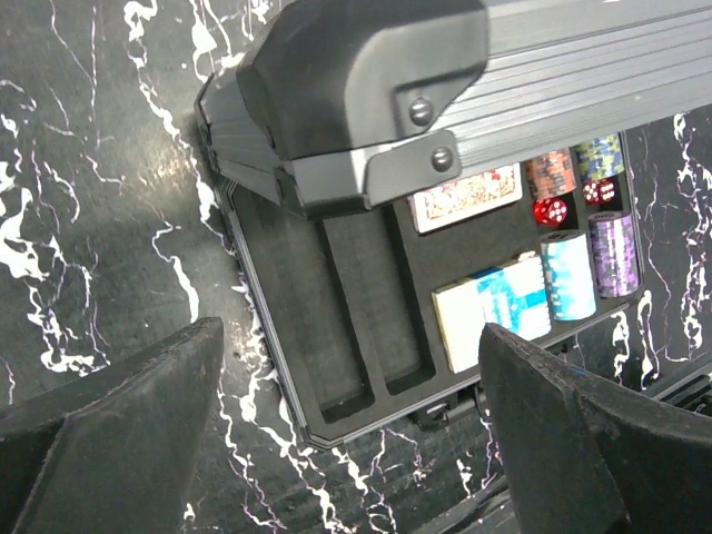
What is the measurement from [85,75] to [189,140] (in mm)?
74

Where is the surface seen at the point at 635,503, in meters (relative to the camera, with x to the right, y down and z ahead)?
(0.039, 0.033, 0.066)

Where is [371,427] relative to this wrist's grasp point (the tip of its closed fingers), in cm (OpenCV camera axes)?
(1.3, 9.9, 20.3)

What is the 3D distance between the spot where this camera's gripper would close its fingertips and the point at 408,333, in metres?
0.228

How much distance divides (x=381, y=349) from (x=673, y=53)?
0.275m

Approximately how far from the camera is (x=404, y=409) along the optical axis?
360 mm

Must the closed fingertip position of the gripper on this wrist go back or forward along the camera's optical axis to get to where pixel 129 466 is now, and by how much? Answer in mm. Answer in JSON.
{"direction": "back", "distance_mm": 60}

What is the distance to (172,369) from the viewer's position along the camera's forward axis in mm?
110

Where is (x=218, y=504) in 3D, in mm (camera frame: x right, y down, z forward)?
(-108, 187, 375)

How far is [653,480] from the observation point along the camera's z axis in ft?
0.202

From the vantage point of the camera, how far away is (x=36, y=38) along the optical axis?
0.975 feet

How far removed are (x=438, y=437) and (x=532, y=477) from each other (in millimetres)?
356

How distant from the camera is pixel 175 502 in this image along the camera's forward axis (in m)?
0.111

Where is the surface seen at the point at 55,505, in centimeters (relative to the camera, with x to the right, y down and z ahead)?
(-4.3, 3.4, 6.7)

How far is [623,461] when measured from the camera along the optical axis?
6.9 cm

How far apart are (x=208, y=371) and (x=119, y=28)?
279 millimetres

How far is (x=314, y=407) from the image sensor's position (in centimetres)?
34.0

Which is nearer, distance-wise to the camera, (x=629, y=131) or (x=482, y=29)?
(x=482, y=29)

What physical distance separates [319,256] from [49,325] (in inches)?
7.37

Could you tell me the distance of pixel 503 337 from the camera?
0.126 m

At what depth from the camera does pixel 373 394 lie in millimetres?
352

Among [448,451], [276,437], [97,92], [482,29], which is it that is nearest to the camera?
[482,29]

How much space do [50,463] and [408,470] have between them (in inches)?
16.07

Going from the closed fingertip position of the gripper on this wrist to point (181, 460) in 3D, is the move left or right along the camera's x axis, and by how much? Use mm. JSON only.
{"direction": "left", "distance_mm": 40}

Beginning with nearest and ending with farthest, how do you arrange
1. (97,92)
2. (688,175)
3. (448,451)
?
(97,92)
(448,451)
(688,175)

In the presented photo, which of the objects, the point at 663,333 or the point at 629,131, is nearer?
the point at 629,131

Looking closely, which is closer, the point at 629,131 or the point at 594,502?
the point at 594,502
